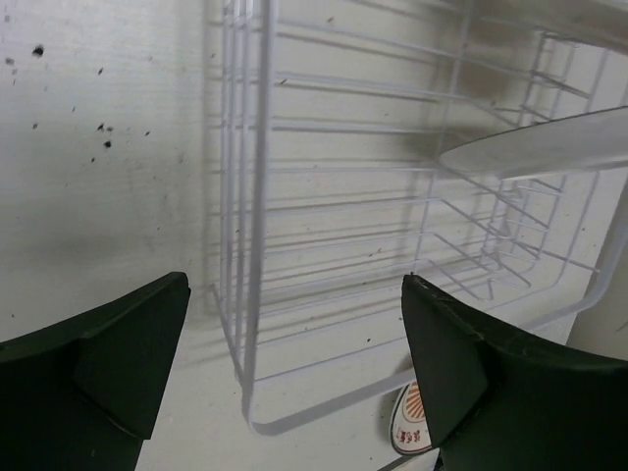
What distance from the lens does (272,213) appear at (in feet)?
0.97

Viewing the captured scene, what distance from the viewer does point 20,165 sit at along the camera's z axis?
0.672ft

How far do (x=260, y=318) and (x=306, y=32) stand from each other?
0.726ft

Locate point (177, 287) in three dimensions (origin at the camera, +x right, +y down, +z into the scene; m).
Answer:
(-0.047, 0.018, 0.139)

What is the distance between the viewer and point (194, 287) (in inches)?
11.19

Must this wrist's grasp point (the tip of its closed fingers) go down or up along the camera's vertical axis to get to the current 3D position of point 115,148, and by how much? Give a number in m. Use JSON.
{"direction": "up", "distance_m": 0.070}

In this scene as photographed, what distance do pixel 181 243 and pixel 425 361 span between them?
0.20 m

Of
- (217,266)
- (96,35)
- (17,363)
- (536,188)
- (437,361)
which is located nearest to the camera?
(17,363)

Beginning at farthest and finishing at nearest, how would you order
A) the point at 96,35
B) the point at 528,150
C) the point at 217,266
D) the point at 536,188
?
the point at 536,188 > the point at 217,266 > the point at 528,150 > the point at 96,35

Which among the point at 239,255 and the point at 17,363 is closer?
the point at 17,363

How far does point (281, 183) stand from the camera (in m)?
0.29

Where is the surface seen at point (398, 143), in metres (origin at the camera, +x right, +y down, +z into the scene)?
(0.081, -0.083, 0.336)

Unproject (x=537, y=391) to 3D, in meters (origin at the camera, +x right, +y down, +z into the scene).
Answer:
(0.037, 0.024, 0.061)

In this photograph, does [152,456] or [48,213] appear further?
[152,456]

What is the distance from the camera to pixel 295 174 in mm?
295

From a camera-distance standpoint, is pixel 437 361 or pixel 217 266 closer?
pixel 437 361

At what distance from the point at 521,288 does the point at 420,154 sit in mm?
325

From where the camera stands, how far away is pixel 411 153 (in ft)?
1.14

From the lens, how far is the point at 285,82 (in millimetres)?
264

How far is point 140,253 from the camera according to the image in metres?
0.26

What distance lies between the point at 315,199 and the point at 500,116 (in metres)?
0.23

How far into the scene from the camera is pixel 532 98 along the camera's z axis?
0.41 m

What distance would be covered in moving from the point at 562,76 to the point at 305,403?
0.45m

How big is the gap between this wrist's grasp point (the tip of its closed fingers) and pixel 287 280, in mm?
178

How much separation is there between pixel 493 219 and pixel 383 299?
167 millimetres

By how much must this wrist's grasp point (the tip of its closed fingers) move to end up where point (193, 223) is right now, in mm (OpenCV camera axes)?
(-73, -28, 117)

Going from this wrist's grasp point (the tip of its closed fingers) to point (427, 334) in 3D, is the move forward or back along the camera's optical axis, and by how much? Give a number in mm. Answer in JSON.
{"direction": "back", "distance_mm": 32}
